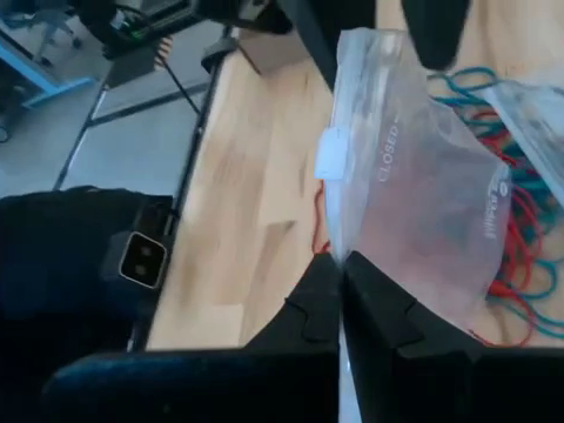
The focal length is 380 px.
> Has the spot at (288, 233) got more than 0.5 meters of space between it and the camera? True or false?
false
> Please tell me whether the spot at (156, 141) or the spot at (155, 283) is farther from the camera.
the spot at (156, 141)
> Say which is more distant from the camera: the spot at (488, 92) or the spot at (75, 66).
the spot at (75, 66)
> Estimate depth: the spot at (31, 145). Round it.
around 2.6 meters
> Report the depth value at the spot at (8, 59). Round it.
around 2.7 meters
